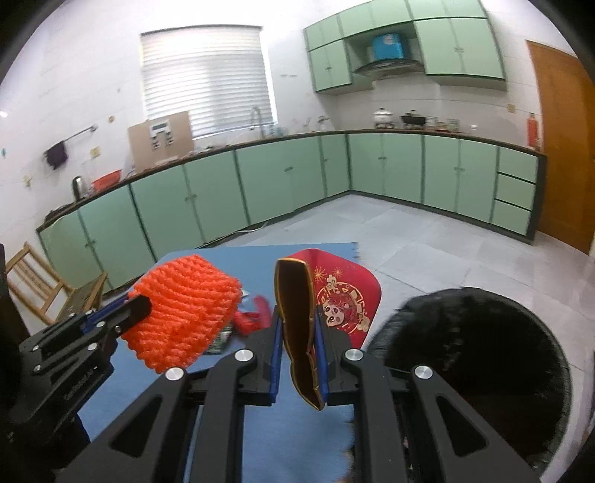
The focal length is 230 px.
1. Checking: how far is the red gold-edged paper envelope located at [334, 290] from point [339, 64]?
299.9cm
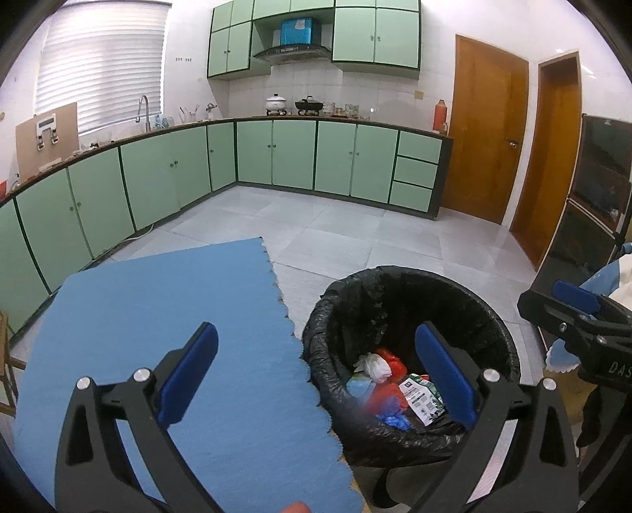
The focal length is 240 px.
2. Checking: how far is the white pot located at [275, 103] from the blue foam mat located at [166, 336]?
261.4cm
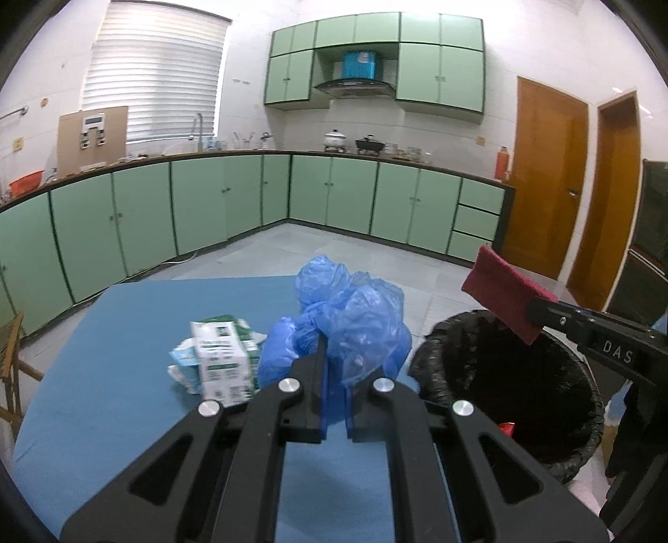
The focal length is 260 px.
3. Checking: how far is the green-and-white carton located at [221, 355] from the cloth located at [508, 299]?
26.4cm
